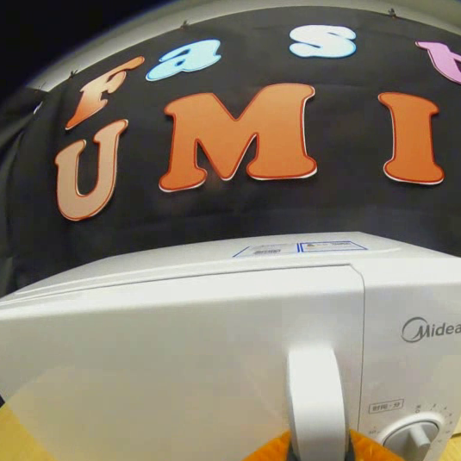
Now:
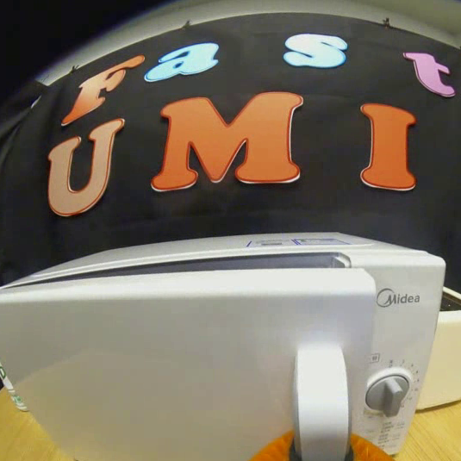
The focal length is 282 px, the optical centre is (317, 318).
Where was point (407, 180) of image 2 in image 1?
[434, 173]
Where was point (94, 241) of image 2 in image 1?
[105, 245]
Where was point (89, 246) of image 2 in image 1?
[100, 250]
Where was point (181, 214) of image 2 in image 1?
[192, 214]
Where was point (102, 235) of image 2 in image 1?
[113, 238]
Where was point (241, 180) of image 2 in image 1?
[254, 177]
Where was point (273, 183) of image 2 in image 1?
[288, 179]
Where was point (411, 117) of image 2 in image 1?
[433, 106]
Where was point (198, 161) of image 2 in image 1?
[207, 158]
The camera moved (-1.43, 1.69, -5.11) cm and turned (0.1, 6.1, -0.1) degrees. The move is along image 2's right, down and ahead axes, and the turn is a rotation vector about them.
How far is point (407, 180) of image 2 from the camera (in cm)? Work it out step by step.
Same point in image 1: (434, 173)
Lens distortion: too large to triangulate
Depth ≈ 59.5 cm
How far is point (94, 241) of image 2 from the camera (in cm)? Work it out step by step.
Same point in image 1: (105, 245)
Lens distortion: too large to triangulate
Depth ≈ 52.4 cm
